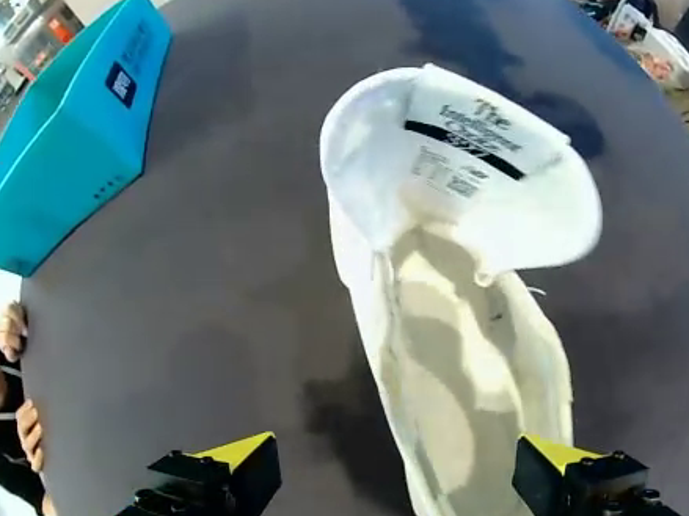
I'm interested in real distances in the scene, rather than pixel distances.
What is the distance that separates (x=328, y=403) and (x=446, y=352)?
8.6cm

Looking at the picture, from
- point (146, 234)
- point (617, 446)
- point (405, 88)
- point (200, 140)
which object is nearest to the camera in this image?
point (405, 88)

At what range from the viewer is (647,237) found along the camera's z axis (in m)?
0.20

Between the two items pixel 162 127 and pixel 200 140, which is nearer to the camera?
pixel 200 140

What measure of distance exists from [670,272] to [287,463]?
35.2 centimetres

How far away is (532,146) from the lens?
2.65 inches

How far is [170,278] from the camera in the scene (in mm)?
266

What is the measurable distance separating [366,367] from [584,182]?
17.9 cm

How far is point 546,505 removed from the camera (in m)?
0.06

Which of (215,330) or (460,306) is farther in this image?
(215,330)

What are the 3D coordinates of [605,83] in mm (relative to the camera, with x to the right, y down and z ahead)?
(277, -220, 254)

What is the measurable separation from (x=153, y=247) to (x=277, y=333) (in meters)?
0.16

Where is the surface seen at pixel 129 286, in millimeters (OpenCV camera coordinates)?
(-212, 17, 275)

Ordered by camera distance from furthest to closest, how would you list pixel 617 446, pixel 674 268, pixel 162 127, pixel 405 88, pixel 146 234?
pixel 162 127
pixel 146 234
pixel 674 268
pixel 617 446
pixel 405 88

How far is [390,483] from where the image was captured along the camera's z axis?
18.2 centimetres

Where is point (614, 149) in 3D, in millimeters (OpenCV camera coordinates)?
(245, -118, 226)

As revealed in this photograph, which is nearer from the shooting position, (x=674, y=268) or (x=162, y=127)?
(x=674, y=268)

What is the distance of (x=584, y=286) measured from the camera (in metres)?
0.20

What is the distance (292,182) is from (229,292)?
10.0 centimetres

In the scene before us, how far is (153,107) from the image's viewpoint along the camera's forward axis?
36.3 cm

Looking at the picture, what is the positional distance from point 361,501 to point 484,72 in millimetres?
388

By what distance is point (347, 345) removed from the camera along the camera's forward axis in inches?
8.56

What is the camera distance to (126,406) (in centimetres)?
23.9
